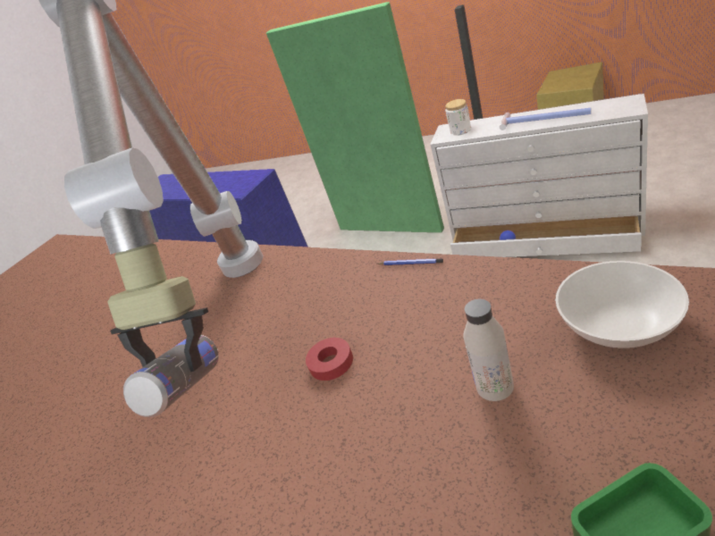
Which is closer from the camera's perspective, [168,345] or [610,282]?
[610,282]

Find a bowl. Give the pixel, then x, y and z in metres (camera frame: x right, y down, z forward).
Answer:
(622, 303), at (0.365, 0.049, 0.715)

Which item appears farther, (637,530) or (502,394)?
(502,394)

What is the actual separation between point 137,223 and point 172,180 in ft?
4.463

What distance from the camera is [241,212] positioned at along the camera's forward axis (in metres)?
1.575

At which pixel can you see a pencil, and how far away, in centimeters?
[412,262], 93.4 centimeters

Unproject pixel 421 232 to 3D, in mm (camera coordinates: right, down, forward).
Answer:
(325, -180, 2645)

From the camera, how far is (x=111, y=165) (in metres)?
0.562

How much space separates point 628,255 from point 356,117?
1.296 meters

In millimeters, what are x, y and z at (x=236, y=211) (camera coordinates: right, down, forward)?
(-245, -115, 1050)

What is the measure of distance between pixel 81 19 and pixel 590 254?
1.993m

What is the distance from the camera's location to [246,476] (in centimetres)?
67.8

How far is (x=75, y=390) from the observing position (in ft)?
3.079

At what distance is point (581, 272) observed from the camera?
2.397ft

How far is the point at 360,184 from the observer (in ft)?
8.602

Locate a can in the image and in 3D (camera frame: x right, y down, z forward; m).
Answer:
(167,379), at (-0.208, 0.122, 0.570)

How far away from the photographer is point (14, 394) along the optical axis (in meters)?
0.987

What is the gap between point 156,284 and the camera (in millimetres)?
598

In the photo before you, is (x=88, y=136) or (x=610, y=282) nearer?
(x=88, y=136)

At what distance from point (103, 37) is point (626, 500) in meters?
0.814
